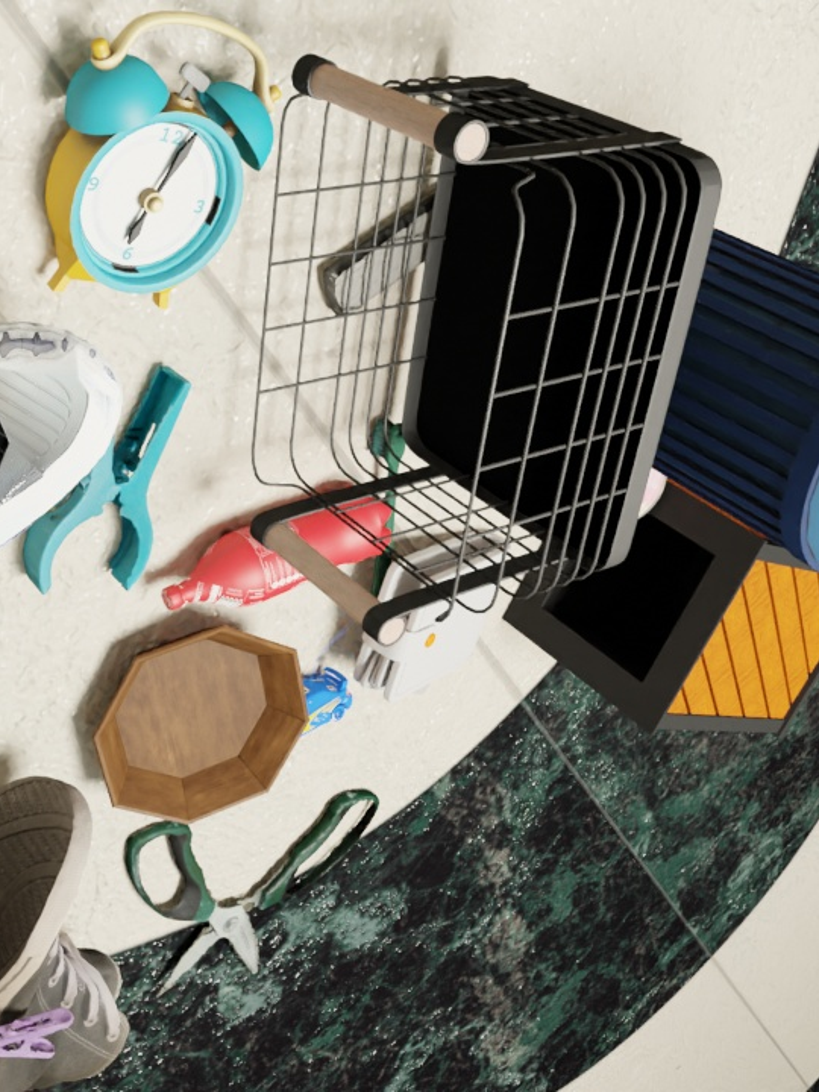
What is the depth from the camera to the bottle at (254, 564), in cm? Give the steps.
Opposite edges: (164, 589), (390, 534)
Actual size parallel to the image plane ≈ 12.8 cm
Apparent size = √((390 - 164)² + (589 - 534)²) = 233 px
Focal length ≈ 1390 px
Distance = focal length · actual size / apparent size = 1390 · 12.8 / 233 = 76.4 cm
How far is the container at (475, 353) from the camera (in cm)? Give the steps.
Opposite edges: (379, 85), (379, 641)
Actual size parallel to the image plane ≈ 25.8 cm
Apparent size = 641 - 85 = 556 px
Distance = focal length · actual size / apparent size = 1390 · 25.8 / 556 = 64.5 cm
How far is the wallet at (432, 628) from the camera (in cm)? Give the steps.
Opposite edges: (478, 534), (388, 700)
Actual size parallel to the image plane ≈ 11.9 cm
Apparent size = √((478 - 388)² + (700 - 534)²) = 189 px
Distance = focal length · actual size / apparent size = 1390 · 11.9 / 189 = 87.5 cm
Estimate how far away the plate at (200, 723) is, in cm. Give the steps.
Opposite edges: (97, 727), (306, 726)
Actual size parallel to the image plane ≈ 11.9 cm
Apparent size = √((306 - 97)² + (727 - 726)²) = 209 px
Distance = focal length · actual size / apparent size = 1390 · 11.9 / 209 = 79.1 cm
